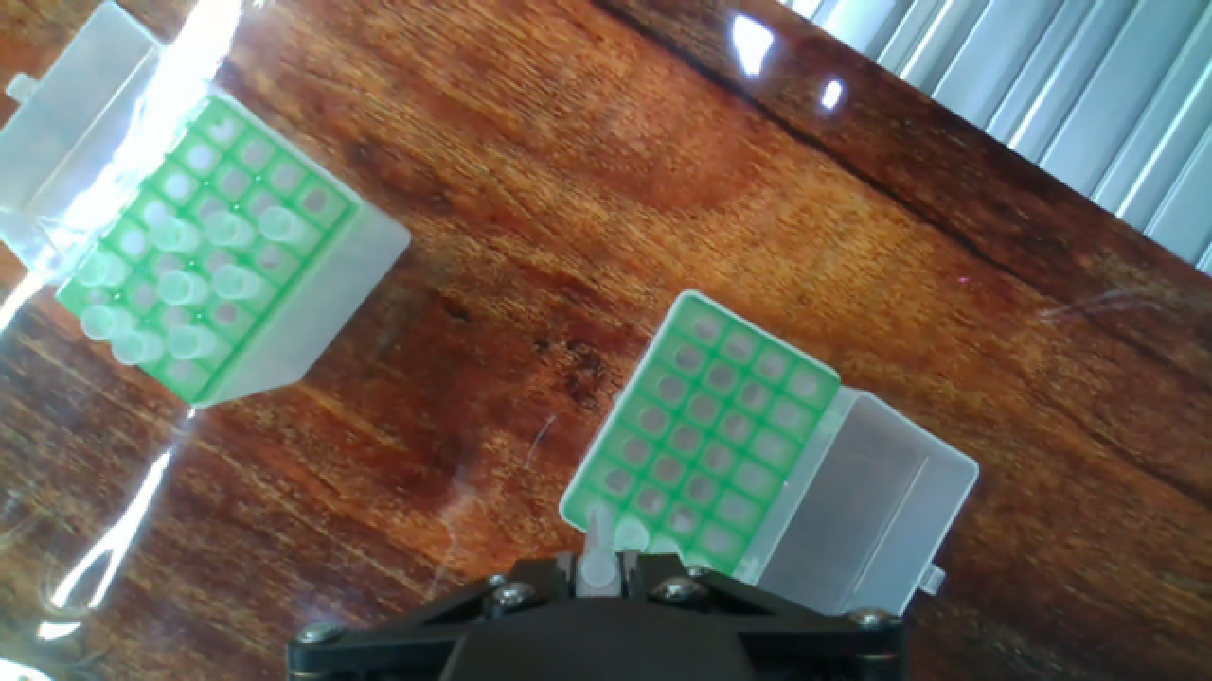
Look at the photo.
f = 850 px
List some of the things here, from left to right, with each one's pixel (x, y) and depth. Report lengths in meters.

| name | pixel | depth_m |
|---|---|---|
| green pipette tip box | [235, 261] | 0.386 |
| green pipette tip box | [730, 449] | 0.389 |

